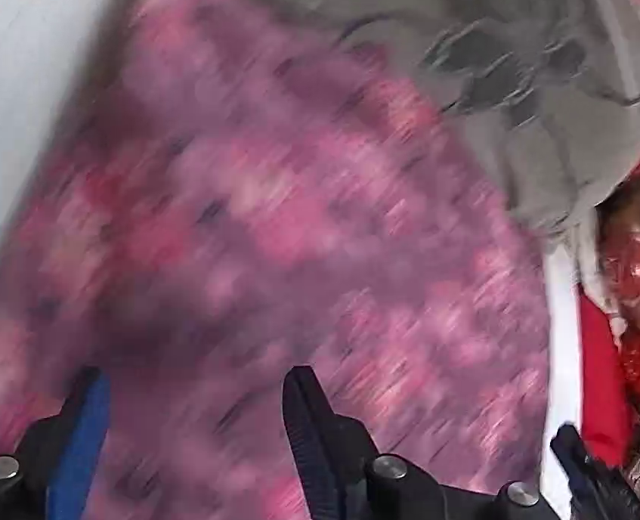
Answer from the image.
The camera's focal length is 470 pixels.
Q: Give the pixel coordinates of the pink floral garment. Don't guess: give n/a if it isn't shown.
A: column 258, row 247
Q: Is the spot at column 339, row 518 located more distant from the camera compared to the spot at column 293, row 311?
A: no
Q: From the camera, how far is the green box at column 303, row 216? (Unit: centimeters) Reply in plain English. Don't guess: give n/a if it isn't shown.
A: n/a
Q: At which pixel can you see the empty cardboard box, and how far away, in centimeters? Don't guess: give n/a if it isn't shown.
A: n/a
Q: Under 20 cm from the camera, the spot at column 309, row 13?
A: no
